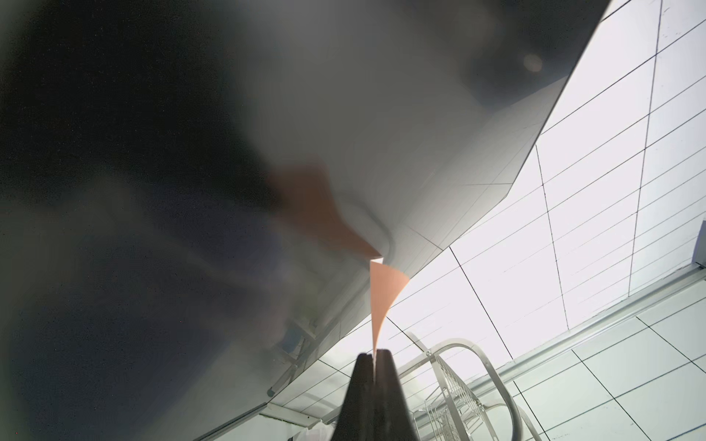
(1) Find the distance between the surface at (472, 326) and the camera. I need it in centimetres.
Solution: 53.1 centimetres
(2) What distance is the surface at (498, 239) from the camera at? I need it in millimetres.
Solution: 402 millimetres
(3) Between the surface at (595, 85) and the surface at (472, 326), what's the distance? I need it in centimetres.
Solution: 43.6 centimetres
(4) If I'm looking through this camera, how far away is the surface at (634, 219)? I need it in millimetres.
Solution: 453 millimetres
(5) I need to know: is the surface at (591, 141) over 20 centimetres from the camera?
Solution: yes
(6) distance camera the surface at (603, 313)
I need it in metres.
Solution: 0.622 metres
